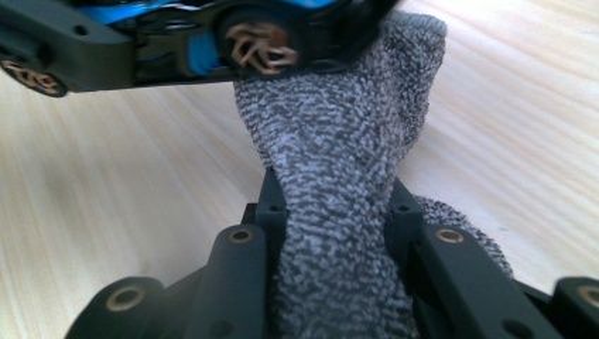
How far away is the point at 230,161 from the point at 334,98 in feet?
0.331

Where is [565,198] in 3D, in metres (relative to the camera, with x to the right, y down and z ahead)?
(0.108, 0.012, 0.124)

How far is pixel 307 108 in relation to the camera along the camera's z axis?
0.263 ft

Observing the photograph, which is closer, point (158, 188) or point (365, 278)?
point (365, 278)

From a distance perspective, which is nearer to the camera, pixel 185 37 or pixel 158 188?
pixel 185 37

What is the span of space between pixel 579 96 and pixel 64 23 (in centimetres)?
19.9

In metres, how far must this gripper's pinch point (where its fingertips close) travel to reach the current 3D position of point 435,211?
0.039

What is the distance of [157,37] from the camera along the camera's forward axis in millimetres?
83

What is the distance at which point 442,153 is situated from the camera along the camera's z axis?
0.144 meters

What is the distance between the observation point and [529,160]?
0.134m

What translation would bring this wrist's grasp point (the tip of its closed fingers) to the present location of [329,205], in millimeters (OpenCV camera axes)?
(-2, 2, -42)

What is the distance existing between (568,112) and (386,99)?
0.113m

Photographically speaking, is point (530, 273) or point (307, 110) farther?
point (530, 273)

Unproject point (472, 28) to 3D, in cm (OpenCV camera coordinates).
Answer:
(9.8, -7.9, 17.3)

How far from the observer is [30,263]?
0.168m

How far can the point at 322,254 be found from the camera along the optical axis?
0.066 m

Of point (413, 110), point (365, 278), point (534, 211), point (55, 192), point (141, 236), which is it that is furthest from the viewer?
point (55, 192)

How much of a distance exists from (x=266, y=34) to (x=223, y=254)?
0.049 metres

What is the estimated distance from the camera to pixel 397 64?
0.299ft

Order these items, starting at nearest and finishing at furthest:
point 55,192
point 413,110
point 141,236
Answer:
1. point 413,110
2. point 141,236
3. point 55,192

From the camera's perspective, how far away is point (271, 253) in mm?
74

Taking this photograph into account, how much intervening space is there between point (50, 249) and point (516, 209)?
0.234 meters

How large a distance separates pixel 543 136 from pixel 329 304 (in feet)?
0.442

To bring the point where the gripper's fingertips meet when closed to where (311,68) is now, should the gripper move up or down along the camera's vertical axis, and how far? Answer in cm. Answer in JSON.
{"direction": "up", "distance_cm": 3.2}

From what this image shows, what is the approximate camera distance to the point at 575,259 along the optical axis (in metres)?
0.114

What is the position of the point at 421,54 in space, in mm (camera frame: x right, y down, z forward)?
(37, -35, 92)

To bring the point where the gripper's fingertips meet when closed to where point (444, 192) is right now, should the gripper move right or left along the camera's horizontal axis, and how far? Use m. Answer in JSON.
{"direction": "right", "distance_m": 0.055}
